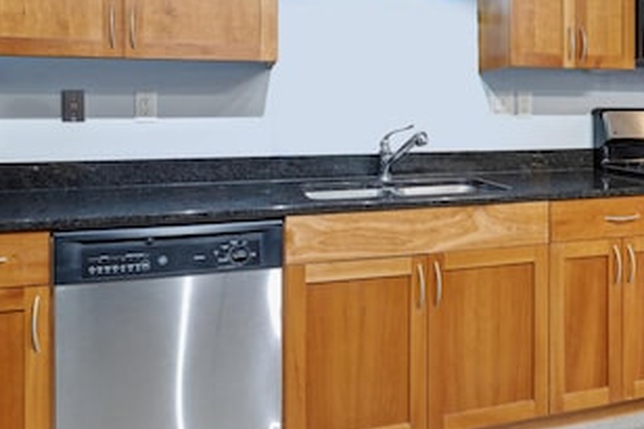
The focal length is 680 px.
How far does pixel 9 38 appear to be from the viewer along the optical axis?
2.26 m

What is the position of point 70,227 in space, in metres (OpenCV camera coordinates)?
(-0.69, 0.02, 2.08)

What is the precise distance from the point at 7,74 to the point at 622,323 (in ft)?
7.92

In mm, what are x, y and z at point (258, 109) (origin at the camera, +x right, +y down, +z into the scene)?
(-246, -422, 2778)

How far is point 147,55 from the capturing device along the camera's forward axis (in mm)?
2343

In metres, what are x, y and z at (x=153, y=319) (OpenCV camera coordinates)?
(-0.48, 0.29, 2.17)

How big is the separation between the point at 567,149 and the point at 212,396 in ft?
6.21

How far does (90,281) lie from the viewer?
212 centimetres

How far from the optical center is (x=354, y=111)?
113 inches

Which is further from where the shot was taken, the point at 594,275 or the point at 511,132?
the point at 511,132

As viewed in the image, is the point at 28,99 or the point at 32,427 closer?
the point at 32,427

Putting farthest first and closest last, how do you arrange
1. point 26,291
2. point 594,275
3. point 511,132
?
point 511,132 → point 594,275 → point 26,291

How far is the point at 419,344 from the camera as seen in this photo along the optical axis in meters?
2.36

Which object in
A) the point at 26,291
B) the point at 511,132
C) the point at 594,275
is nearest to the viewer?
the point at 26,291

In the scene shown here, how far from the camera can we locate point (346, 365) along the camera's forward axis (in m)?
2.33

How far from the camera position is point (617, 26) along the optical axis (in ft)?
8.88

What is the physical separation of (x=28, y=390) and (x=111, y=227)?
49cm

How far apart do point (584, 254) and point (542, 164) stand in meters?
0.71

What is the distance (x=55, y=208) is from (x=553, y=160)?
6.72 feet

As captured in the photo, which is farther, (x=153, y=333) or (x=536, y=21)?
(x=536, y=21)

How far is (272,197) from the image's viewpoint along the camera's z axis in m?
2.41

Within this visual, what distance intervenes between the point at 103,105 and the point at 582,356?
2.00m

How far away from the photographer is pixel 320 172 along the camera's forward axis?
285 cm
